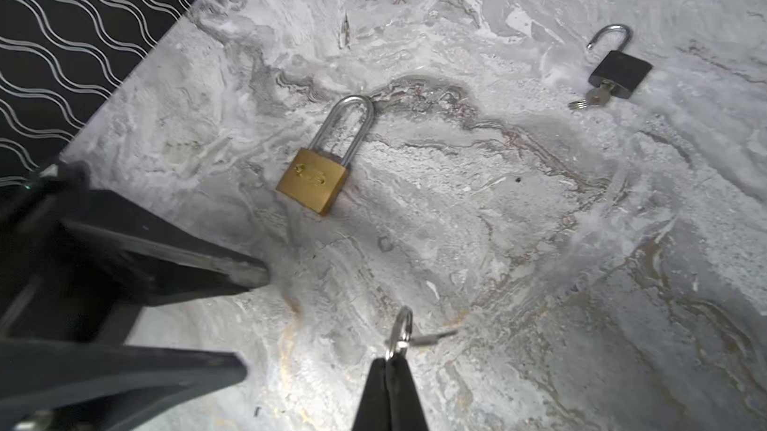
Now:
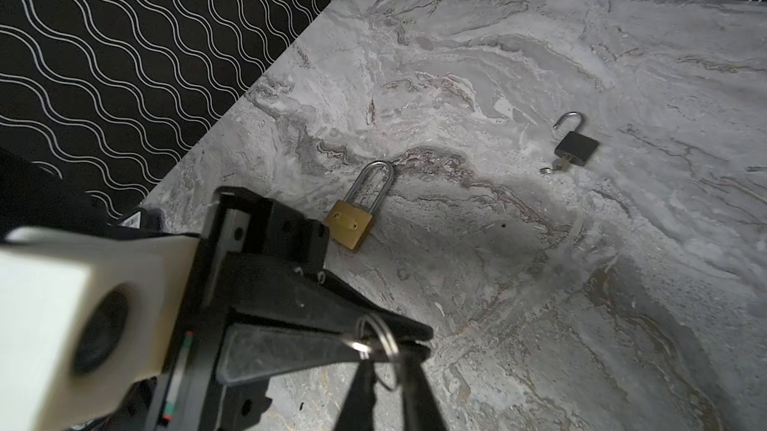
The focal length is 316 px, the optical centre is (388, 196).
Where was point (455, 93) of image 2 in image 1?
[455, 4]
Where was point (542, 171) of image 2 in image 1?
[572, 106]
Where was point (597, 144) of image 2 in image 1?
[649, 68]
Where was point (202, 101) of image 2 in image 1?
[133, 23]
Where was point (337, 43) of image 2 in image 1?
out of view
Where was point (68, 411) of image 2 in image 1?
moved
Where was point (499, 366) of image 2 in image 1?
[511, 366]
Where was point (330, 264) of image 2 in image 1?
[292, 231]
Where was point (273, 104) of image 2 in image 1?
[222, 25]
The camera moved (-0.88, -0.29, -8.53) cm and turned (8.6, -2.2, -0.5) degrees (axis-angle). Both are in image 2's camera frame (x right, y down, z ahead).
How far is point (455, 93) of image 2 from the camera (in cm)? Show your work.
Match in image 1: (455, 4)
Lens distortion: small, but non-square pixels can throw off triangulation
Depth ≈ 43.8 cm
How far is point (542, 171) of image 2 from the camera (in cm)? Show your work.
Match in image 1: (572, 106)
Lens distortion: small
With the camera's turn undone = (572, 106) rotated by (-8.6, 2.2, 0.5) degrees = (583, 156)
Disparity in x = 583 − 542 = 41 px
Pixels from centre = 583 − 388 = 195 px
Depth = (focal length × move right − pixels from centre × move ahead) / disparity = (316 × (-0.88) − 195 × (-8.53)) / 41 = (-278.08 − (-1663.35)) / 41 = 1385.27 / 41 = 33.8 cm
